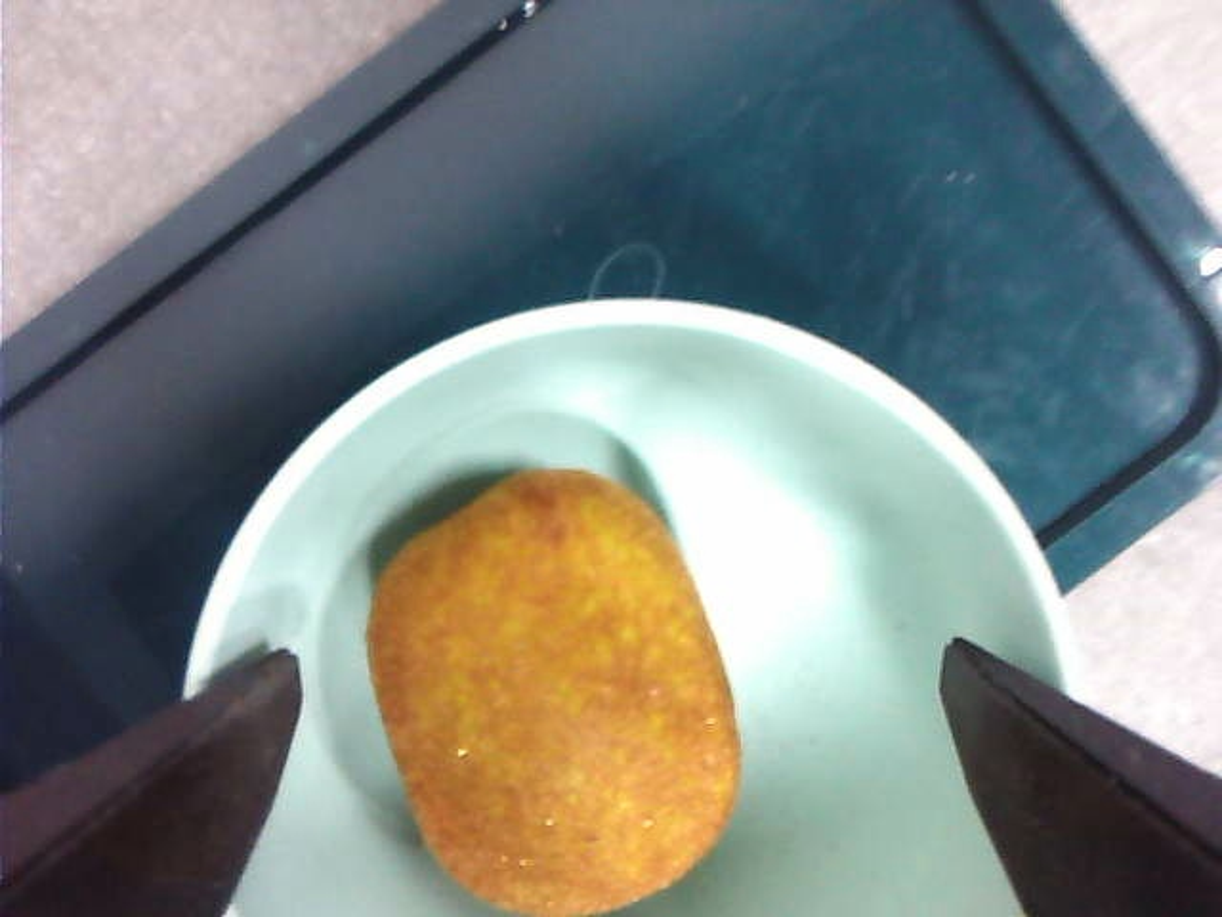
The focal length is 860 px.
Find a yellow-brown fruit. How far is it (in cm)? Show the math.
Position in the image: (556, 694)
Opposite edges: (392, 748), (715, 640)
Apparent size = sqrt((715 - 392)^2 + (748 - 640)^2) = 341 px
True size: about 5.3 cm
Distance from the camera = focal length * true size / apparent size = 860 * 5.3 / 341 = 13.4 cm
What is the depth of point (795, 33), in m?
0.174
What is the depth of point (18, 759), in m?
0.177
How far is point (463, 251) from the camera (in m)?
0.175
